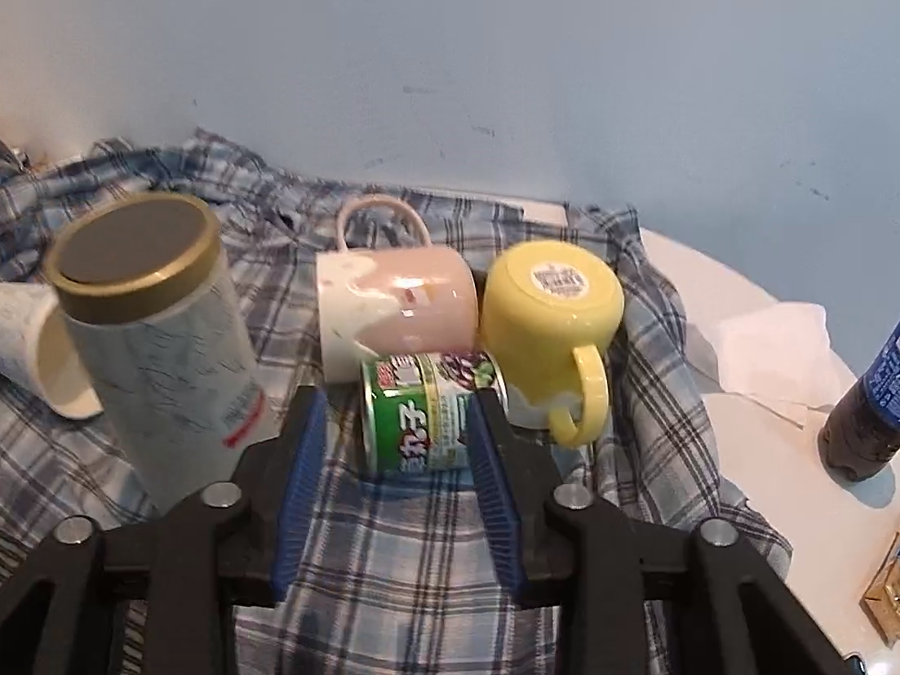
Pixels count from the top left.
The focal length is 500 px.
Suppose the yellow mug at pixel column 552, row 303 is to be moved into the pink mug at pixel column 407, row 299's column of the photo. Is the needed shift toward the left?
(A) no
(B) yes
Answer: (B) yes
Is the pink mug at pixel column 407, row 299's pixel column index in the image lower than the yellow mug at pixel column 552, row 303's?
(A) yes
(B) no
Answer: (A) yes
